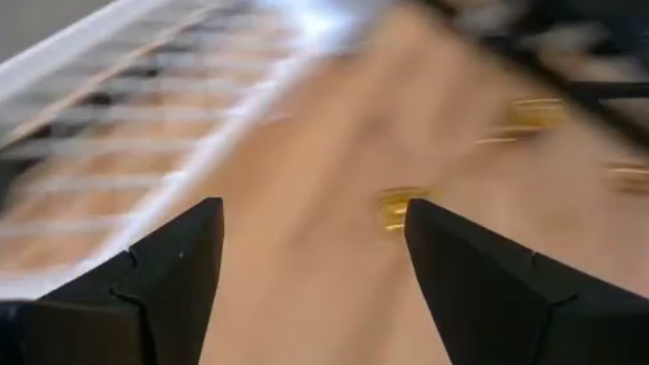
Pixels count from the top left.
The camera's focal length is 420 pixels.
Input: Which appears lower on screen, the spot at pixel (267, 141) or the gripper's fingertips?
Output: the gripper's fingertips
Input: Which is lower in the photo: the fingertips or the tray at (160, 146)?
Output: the fingertips
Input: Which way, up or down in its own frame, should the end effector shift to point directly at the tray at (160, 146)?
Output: down
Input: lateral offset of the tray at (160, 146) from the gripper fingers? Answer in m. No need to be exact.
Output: left 0.14 m
